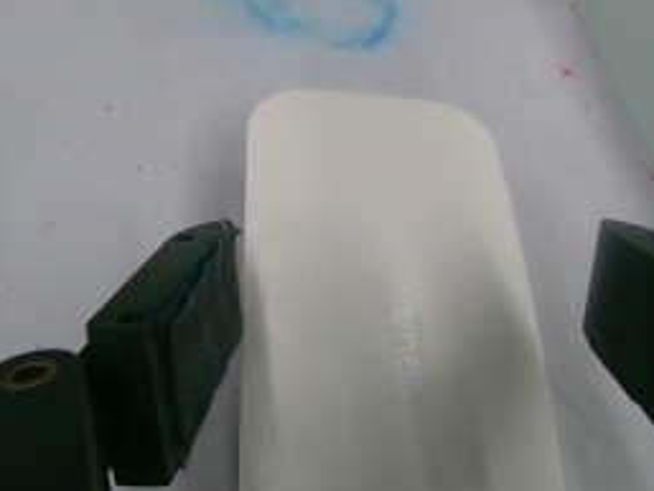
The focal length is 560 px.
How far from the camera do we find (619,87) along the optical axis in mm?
182

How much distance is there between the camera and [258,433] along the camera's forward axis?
0.11 meters

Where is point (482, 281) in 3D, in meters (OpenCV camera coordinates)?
(0.034, 0.008, 0.118)

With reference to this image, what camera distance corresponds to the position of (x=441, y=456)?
0.10 metres

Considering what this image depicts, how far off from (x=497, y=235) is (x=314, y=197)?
4.2cm

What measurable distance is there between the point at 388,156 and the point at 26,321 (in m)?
0.09

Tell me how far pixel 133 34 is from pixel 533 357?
0.451ft

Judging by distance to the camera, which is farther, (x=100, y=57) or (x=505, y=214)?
(x=100, y=57)

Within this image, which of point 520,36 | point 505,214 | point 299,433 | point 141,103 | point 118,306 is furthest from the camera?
point 520,36

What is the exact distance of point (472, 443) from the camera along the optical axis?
0.10 metres

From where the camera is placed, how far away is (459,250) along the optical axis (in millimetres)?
121

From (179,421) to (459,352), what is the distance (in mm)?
60

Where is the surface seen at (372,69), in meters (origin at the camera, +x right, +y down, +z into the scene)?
(0.014, -0.054, 0.170)

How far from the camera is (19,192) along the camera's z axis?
0.454ft

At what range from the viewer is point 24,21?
15.7 centimetres

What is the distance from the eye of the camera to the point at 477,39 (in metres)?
0.18

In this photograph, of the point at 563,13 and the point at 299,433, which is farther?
the point at 563,13

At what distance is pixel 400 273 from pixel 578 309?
6.4 cm

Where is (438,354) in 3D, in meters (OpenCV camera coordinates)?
(0.023, 0.022, 0.110)

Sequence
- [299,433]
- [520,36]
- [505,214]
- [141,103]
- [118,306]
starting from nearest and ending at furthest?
1. [118,306]
2. [299,433]
3. [505,214]
4. [141,103]
5. [520,36]

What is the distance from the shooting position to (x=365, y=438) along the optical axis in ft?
0.34

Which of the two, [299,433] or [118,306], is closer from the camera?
[118,306]

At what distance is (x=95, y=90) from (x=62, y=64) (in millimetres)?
12
